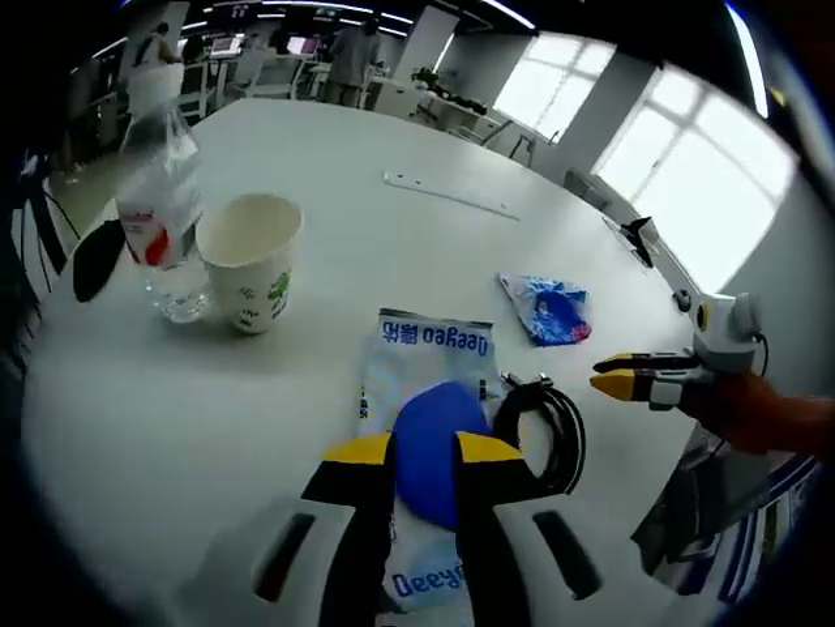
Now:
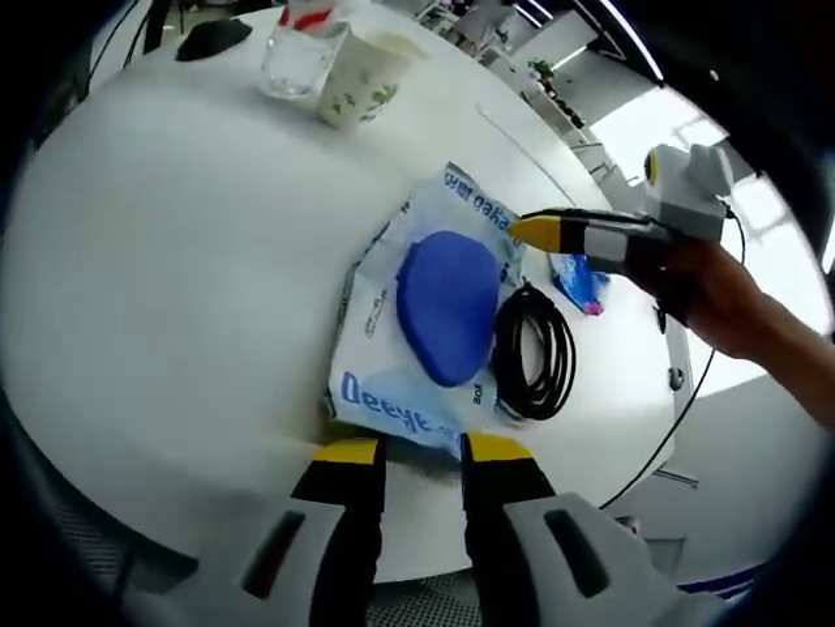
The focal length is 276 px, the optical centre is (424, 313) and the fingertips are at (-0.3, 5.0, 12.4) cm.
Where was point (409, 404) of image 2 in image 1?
[447, 564]
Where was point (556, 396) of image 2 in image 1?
[573, 464]
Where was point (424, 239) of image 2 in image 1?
[396, 422]
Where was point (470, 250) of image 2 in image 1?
[442, 397]
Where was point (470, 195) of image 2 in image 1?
[417, 333]
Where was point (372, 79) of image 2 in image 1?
[256, 292]
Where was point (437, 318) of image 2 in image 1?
[440, 487]
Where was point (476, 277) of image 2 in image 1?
[458, 418]
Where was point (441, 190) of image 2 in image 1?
[387, 351]
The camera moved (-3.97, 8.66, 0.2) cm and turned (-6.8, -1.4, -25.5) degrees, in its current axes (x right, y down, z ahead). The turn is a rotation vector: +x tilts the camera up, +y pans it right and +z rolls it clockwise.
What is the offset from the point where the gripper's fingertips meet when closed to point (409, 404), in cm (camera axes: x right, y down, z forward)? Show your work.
Match in image 1: (447, 564)
Lens distortion: too large to triangulate
Estimated depth ≈ 13.2 cm
Right of the camera ≈ -0.8 cm
Down from the camera ≈ 4.6 cm
From the fingertips = (right, down, depth) − fingertips = (-0.8, 4.6, 13.2) − (-0.3, 5.0, 12.4) = (-0.5, -0.4, 0.8) cm
Between the fingers? maybe
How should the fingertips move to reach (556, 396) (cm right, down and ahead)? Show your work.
Match in image 1: (573, 464)
Lens distortion: too large to triangulate
Estimated depth ≈ 20.5 cm
Right of the camera ≈ 11.1 cm
Down from the camera ≈ 7.0 cm
From the fingertips = (right, down, depth) − fingertips = (11.1, 7.0, 20.5) − (-0.3, 5.0, 12.4) = (11.4, 2.0, 8.1) cm
Between the fingers? no
